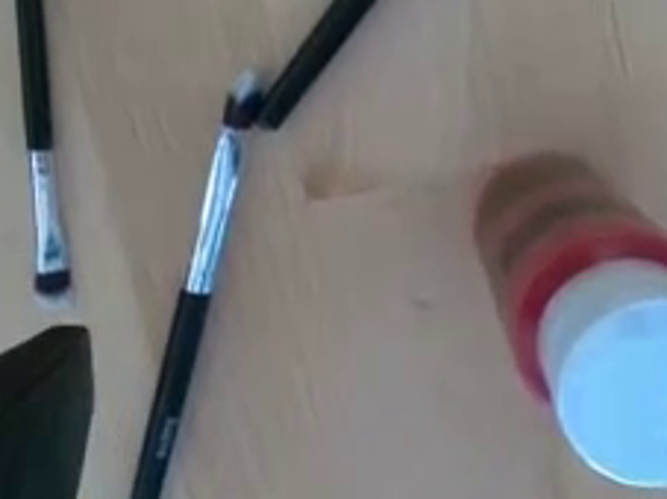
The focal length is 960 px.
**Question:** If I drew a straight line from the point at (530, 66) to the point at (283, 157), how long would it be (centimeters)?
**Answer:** That's roughly 6.0 centimeters.

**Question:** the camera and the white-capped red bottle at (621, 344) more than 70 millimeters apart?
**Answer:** yes

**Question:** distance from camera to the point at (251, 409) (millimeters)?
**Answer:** 241 millimeters or so.

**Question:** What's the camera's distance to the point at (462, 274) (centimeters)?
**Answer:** The point at (462, 274) sits about 22.8 centimeters away.

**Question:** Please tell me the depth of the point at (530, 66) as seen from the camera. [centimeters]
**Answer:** Estimated at 21.5 centimeters.

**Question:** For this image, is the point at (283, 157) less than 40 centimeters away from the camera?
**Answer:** yes

